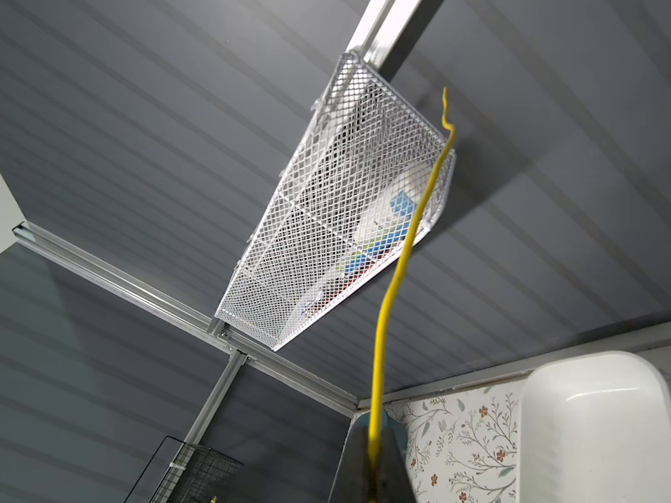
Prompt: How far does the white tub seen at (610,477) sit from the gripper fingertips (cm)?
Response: 40.5 cm.

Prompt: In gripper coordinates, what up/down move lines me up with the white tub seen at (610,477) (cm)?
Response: 26.7 cm down.

